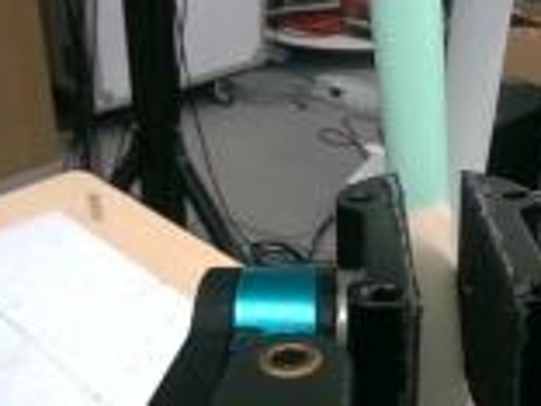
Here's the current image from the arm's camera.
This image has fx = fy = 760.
**Which sits further from the lens, the spot at pixel x=306, y=244 or the spot at pixel x=362, y=130?**
The spot at pixel x=362, y=130.

**I want the one farther from the camera, the spot at pixel x=147, y=12 or the spot at pixel x=324, y=161.**
The spot at pixel x=324, y=161.

**What's the depth to the spot at pixel x=57, y=57 (feet)?**
Around 8.1 feet.

**From where this photo was taken, how far away is the spot at pixel x=320, y=105 (feet)?**
Around 9.4 feet.

**I want to know how far the spot at pixel x=102, y=390 is from the camera. [feet]**
Around 2.0 feet.

**Can you measure the spot at pixel x=306, y=244 to the spot at pixel x=362, y=130 (feet)?**
Around 2.5 feet.

**Report the point-to-point distance between the spot at pixel x=320, y=105 and the spot at pixel x=147, y=12. [feet]**
Around 4.5 feet.

